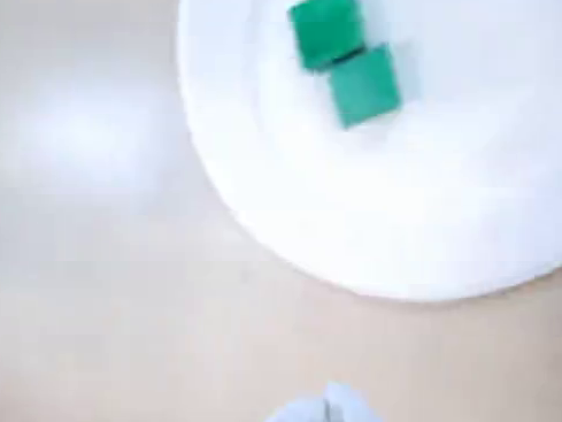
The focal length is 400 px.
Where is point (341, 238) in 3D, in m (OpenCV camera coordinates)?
(0.026, 0.012, 0.178)

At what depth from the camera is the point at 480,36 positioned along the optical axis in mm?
158

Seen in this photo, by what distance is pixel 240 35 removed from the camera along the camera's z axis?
176 mm

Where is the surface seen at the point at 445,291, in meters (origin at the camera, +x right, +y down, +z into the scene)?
(0.066, 0.033, 0.171)

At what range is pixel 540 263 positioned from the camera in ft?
0.526

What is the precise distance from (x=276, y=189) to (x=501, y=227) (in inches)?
3.48

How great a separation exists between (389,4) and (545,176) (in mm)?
85

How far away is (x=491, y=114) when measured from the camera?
6.42 inches

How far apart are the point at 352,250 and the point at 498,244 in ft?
0.174

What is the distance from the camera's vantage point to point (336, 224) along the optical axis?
17.8cm

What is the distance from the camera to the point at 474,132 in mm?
165

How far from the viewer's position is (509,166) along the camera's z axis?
16.4 cm

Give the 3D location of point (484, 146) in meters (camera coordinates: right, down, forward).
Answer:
(0.075, -0.023, 0.165)

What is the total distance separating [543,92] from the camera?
15.8 centimetres

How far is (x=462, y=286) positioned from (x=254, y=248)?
0.092m

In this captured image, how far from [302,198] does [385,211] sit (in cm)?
3.5

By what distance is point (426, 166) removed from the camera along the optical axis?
0.171 metres
